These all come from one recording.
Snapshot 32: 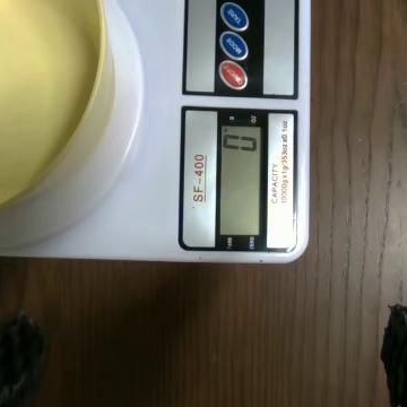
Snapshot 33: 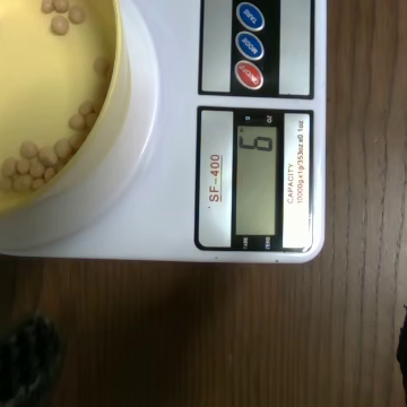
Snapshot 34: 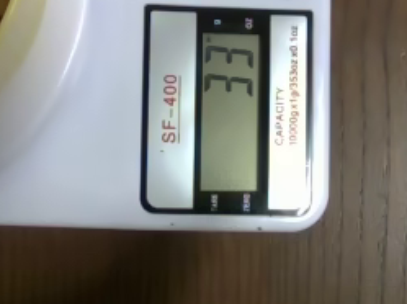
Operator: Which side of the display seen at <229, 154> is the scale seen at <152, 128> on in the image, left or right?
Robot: Left.
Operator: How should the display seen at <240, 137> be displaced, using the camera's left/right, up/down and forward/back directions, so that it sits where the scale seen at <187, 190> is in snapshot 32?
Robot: 1.0 inches to the left, 1.0 inches down and 0.1 inches back.
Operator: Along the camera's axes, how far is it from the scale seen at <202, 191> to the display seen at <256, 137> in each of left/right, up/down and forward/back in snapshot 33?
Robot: 1.0 inches to the right, 1.0 inches up and 0.1 inches forward.
